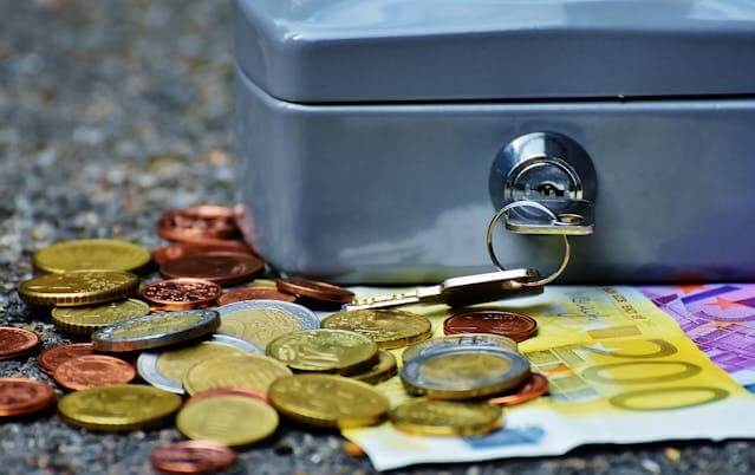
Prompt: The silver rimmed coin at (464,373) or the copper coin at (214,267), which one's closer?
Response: Should be the silver rimmed coin.

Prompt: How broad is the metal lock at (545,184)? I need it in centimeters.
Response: 2.3 centimeters wide.

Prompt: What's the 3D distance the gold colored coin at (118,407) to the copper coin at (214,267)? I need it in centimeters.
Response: Approximately 8.1 centimeters.

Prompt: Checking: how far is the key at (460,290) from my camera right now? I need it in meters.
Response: 0.396 meters or so.

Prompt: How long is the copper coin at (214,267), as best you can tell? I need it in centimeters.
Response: Roughly 2.4 centimeters at its longest.

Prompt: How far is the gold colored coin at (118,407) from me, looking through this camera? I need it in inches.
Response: It's roughly 14.1 inches from the lens.

